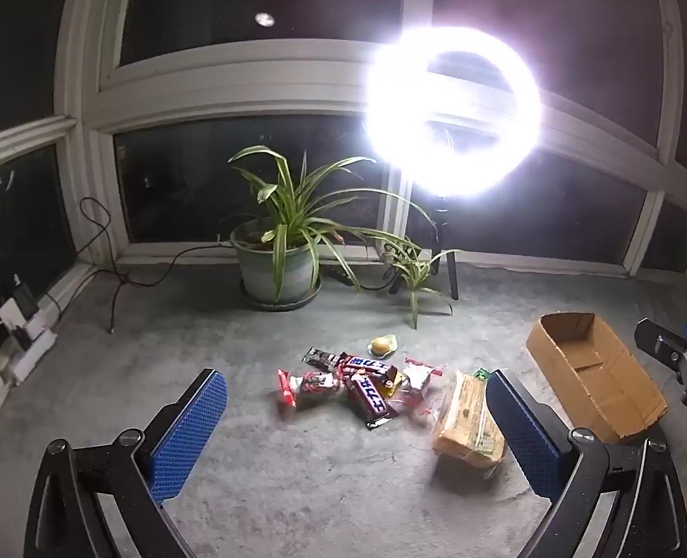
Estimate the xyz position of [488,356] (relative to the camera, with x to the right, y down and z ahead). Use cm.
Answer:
(23.1, 12.5, 44.5)

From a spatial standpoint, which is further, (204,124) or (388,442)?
(204,124)

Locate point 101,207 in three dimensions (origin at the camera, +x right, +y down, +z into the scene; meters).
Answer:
(-0.580, -0.170, 0.555)

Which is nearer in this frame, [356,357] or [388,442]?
[388,442]

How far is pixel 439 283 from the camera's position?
0.627 m

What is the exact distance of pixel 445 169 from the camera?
44.5 cm

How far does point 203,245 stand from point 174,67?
40.9cm

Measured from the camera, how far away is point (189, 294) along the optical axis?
541mm

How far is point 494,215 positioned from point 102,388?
2.805 feet

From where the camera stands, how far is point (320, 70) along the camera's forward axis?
1.480 feet

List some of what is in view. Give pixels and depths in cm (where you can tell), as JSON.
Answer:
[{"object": "tripod", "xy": [441, 232], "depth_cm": 51.7}, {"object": "smaller plant", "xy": [415, 274], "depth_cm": 51.3}, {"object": "power strip", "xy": [26, 343]}, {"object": "small yellow snack", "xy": [381, 345], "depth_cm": 44.4}, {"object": "open cardboard box", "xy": [597, 373], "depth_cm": 38.8}, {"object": "potted plant", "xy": [280, 263], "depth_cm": 39.9}]

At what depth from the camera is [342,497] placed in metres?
0.260

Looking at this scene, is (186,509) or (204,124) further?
(204,124)

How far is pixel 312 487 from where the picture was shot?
268mm

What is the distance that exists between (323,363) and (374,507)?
0.210 meters

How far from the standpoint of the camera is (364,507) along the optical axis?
25.1cm

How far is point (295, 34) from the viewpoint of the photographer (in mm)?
435

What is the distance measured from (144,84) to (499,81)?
69.9 centimetres
